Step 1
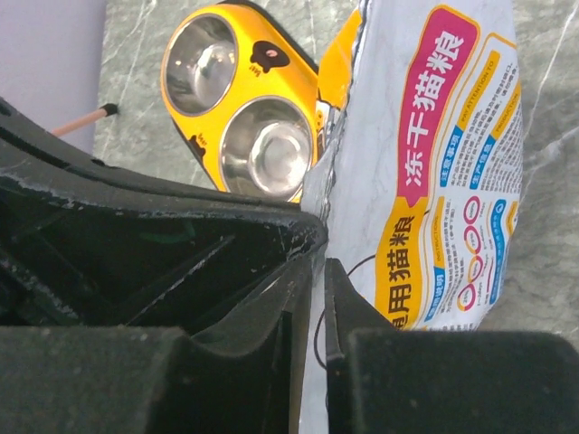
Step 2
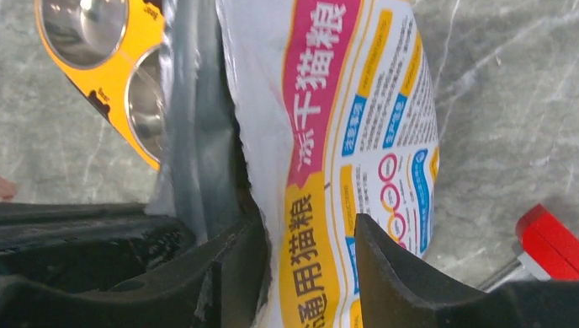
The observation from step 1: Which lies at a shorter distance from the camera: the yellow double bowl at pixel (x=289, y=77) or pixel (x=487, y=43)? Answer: pixel (x=487, y=43)
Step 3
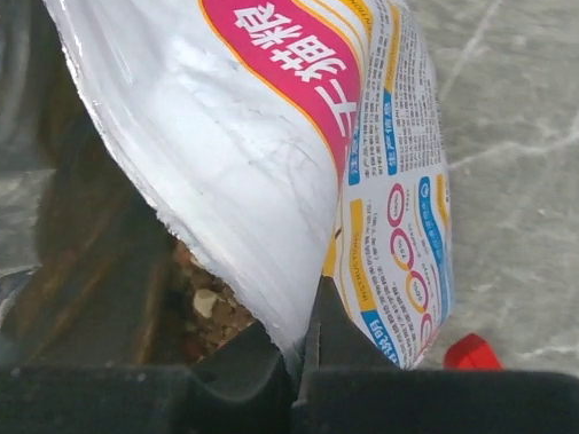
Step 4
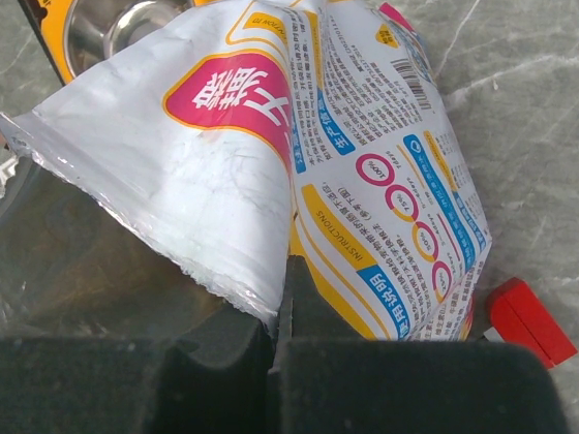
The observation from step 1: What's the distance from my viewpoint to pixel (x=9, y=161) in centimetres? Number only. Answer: 11.0
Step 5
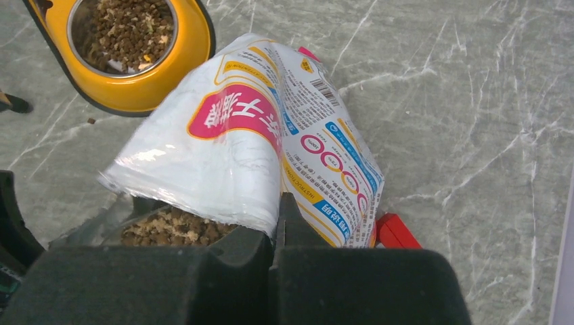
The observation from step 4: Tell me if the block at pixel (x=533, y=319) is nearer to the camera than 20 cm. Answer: No.
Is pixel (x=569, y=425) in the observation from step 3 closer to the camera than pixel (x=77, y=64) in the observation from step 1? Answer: Yes.
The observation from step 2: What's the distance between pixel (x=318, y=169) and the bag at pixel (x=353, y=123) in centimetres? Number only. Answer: 3.5
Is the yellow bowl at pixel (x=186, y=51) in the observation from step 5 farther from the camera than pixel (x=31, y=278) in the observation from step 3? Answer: Yes.
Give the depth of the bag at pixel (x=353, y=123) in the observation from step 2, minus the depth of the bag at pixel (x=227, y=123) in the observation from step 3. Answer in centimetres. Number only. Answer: 6.3
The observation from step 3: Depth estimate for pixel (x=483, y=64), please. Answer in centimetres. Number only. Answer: 41.6
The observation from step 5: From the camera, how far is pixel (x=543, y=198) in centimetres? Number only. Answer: 43.0
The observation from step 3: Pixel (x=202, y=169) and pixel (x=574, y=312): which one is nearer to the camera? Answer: pixel (x=202, y=169)
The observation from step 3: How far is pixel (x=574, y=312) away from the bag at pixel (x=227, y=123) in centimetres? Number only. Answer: 41.6
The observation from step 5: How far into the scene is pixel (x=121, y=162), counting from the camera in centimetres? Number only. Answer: 14.4
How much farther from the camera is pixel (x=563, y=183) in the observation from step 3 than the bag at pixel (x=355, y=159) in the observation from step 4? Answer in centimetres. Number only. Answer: 21.9
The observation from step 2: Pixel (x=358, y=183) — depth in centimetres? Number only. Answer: 19.9
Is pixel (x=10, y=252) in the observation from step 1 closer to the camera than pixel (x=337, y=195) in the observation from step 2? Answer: Yes.
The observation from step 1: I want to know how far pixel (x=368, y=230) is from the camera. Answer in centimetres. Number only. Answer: 17.0
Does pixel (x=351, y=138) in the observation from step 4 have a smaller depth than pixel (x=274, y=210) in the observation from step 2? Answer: No.
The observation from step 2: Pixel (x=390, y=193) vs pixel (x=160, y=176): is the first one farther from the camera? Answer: Yes.
